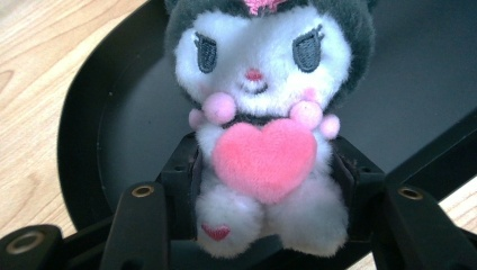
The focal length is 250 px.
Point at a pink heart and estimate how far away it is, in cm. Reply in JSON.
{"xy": [263, 159], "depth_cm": 6.2}
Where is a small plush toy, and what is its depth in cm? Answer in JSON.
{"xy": [269, 59], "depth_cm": 6.3}
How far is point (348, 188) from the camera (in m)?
0.068
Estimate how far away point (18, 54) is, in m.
0.148
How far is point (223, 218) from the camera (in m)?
0.067
